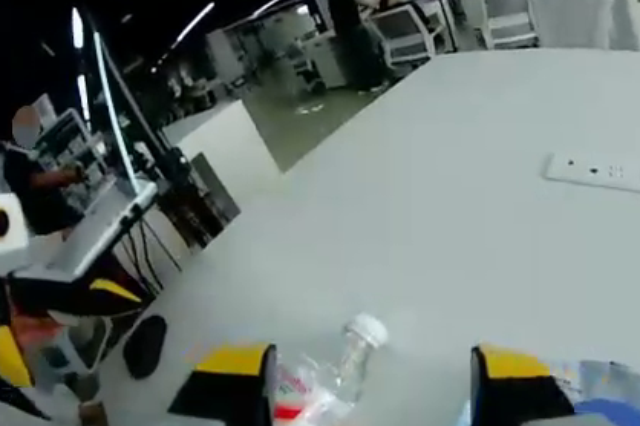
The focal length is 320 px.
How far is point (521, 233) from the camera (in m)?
0.293
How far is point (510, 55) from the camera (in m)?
0.737
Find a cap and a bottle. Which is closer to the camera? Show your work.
Cap: pixel (362, 325), depth ~ 23.1 cm
Bottle: pixel (339, 386), depth ~ 19.5 cm
Comparison: 19.5 < 23.1
Answer: bottle
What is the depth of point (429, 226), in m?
0.352
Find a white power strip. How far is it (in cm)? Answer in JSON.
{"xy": [587, 169], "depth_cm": 32.0}
